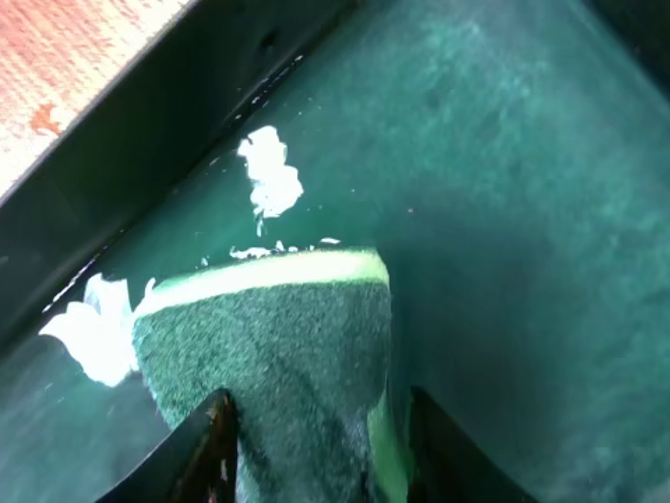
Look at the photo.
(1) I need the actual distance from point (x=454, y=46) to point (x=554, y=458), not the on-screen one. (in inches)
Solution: It's about 4.3 inches.
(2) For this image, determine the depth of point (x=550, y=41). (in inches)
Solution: 4.4 inches from the camera.
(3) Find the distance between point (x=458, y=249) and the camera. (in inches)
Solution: Roughly 4.6 inches.
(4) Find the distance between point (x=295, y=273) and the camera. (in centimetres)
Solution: That's 9.1 centimetres.
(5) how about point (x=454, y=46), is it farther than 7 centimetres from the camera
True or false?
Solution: True.
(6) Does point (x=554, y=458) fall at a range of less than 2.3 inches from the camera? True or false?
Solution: False.
